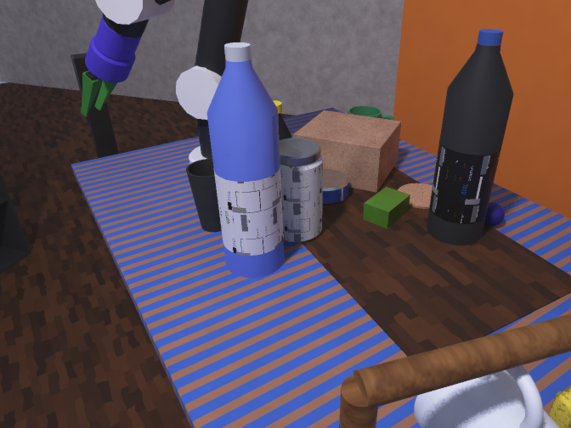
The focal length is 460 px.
range to the mug at pixel <485, 403> (m):
0.30
true distance the cup at pixel <205, 194> to the ball at pixel <494, 214> (m):
0.46
the cup at pixel <205, 194> depth (from camera) (m):
0.72
dist the mug at pixel <485, 403> to the point at <505, 336> (m):
0.07
